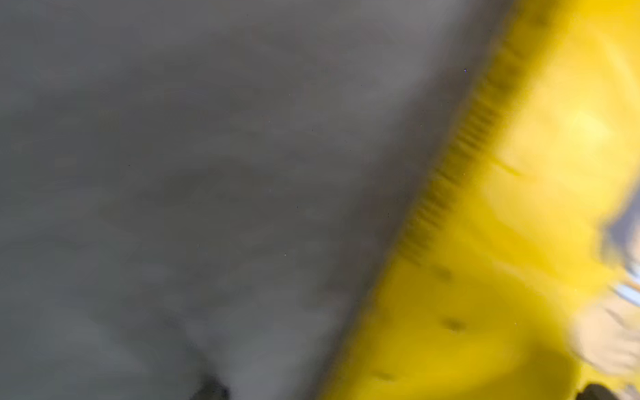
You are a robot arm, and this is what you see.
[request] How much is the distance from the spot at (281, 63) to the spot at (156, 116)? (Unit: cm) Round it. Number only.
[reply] 2
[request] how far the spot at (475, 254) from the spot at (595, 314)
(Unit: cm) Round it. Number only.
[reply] 3
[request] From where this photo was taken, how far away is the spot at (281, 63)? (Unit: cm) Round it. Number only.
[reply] 7
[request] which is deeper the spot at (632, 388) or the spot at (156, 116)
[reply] spot at (632, 388)
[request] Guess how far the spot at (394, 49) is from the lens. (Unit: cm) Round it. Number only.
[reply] 7
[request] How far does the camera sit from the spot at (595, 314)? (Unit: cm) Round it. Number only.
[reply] 9
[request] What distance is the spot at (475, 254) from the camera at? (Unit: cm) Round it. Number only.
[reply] 8
